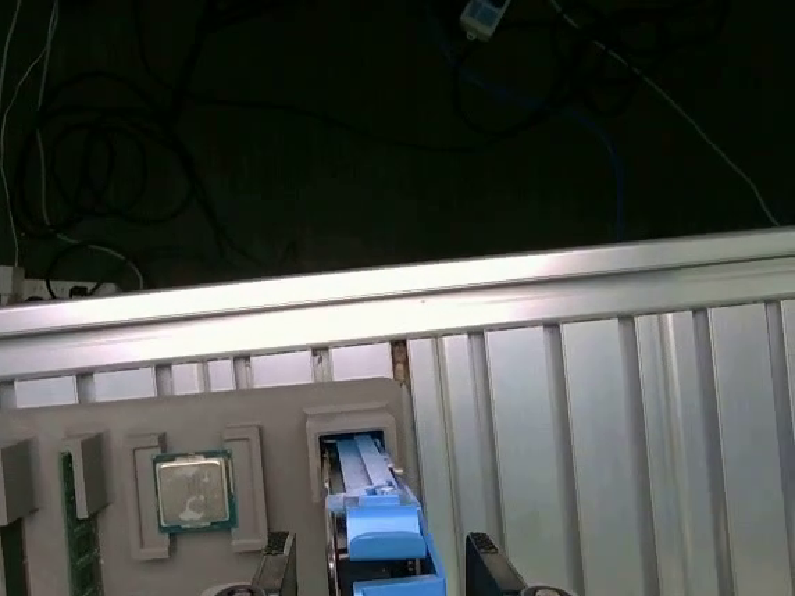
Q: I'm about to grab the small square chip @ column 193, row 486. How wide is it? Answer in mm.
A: 35 millimetres or so.
